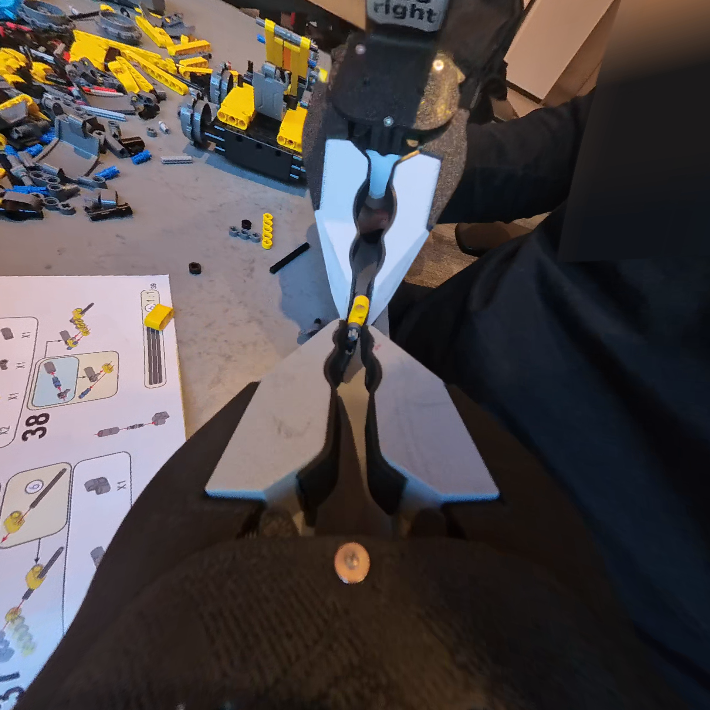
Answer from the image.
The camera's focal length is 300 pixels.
Is the spot at pixel (x=243, y=232) in excess of 0.13 metres from the lens? Yes or no?
Yes.
If you measured from the camera, how much farther would the half-built yellow model near (x=261, y=127) be than the grey table near (x=215, y=315) (m)? A rough figure will do. Leave out the unit.
0.08
Find the depth of the spot at pixel (x=319, y=286). (Unit: m) A rough figure will do. Leave out the unit.
0.23
How far does the camera sit from the spot at pixel (x=439, y=694) (m)? A rough figure will do. Leave out the unit.
0.04
Distance from camera: which is greater, the spot at pixel (x=697, y=549) or the spot at pixel (x=64, y=386)?
spot at pixel (x=64, y=386)
what is distance of the spot at pixel (x=108, y=431) to the camera
(Unit: m) A rough figure will do. Leave out the unit.
0.13
What is the distance between the camera and the spot at pixel (x=17, y=331) (m)? A rough figure will do. Leave out the unit.
0.15
